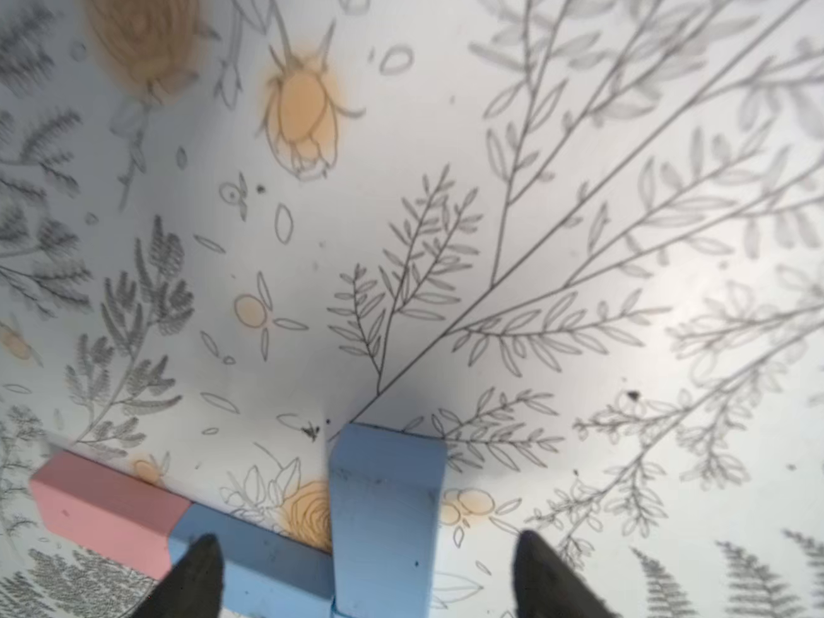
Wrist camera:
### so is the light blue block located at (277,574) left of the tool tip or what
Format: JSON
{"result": true}

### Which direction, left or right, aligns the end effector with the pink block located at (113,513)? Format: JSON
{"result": "left"}

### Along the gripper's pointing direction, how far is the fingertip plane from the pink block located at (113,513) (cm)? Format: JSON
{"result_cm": 4.1}

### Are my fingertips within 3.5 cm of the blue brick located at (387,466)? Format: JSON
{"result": true}

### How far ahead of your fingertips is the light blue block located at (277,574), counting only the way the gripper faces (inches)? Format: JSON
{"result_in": 1.0}

